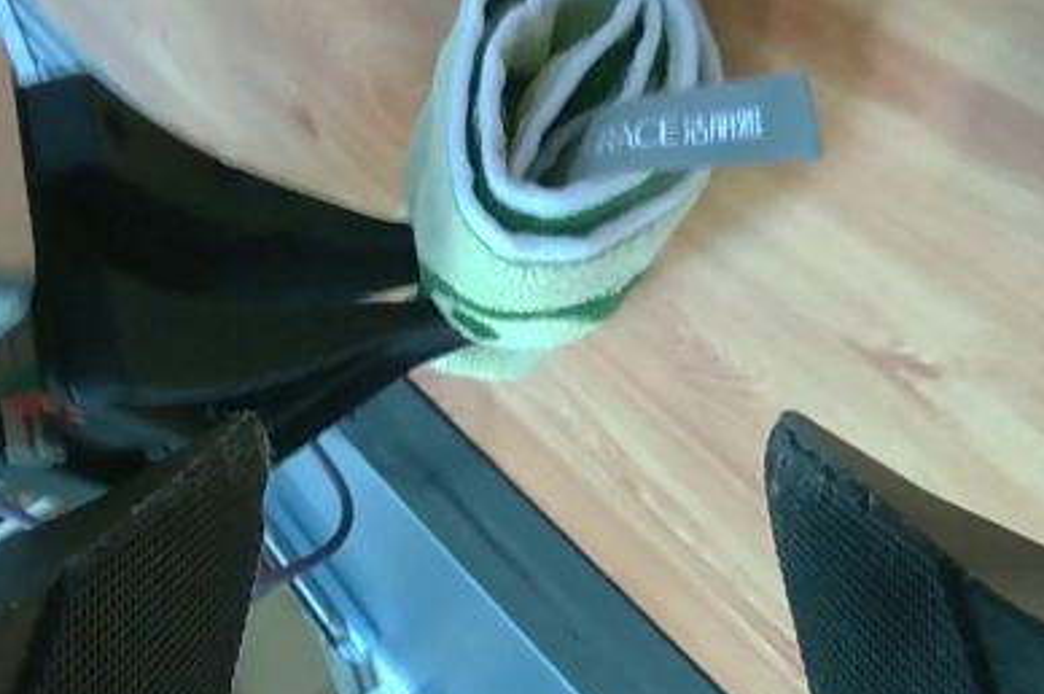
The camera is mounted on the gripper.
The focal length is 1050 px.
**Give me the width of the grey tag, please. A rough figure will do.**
About 12 millimeters, judging by the image.

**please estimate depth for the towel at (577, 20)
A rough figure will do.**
192 millimeters, roughly.

